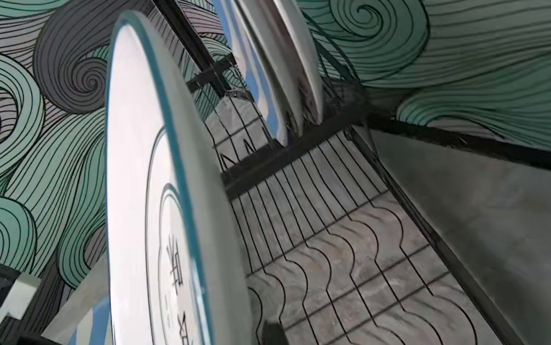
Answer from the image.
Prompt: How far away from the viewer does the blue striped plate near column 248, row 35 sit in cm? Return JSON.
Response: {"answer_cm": 27.8}

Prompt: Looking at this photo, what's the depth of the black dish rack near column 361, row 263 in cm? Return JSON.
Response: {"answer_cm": 49.6}

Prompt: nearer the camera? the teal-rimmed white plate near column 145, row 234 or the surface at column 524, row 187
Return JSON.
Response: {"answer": "teal-rimmed white plate near column 145, row 234"}

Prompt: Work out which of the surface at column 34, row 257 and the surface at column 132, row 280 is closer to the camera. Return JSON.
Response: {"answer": "surface at column 132, row 280"}

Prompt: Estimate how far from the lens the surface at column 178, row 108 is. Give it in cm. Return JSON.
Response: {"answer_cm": 8.2}

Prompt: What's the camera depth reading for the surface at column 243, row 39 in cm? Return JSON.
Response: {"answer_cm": 29.0}

